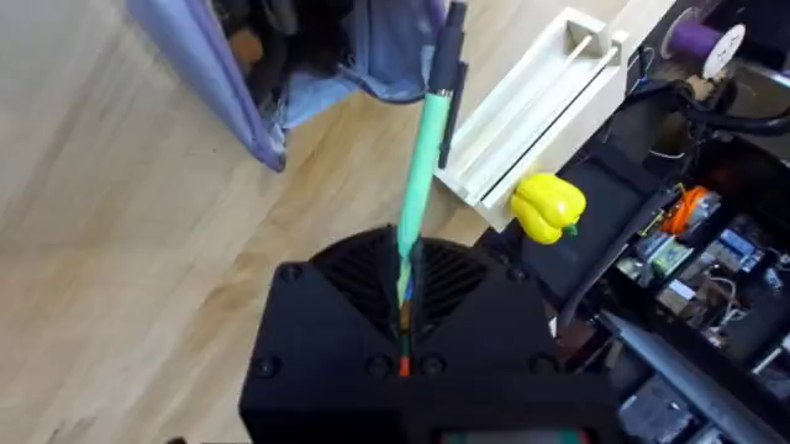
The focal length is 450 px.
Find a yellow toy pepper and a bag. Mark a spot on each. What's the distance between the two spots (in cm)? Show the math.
Yellow toy pepper: pixel (548, 205), depth ≈ 38.5 cm
Bag: pixel (211, 74), depth ≈ 15.8 cm
Offset in the image plane ≈ 19.7 cm
Depth offset = 38.5 − 15.8 = 22.7 cm
Distance = √(offset in the image plane² + depth offset²) = √(19.7² + 22.7²) = 30.1 cm
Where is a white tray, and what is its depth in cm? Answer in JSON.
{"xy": [542, 111], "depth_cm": 40.6}
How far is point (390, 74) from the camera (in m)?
0.207
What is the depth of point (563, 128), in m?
0.399
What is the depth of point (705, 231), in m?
3.416
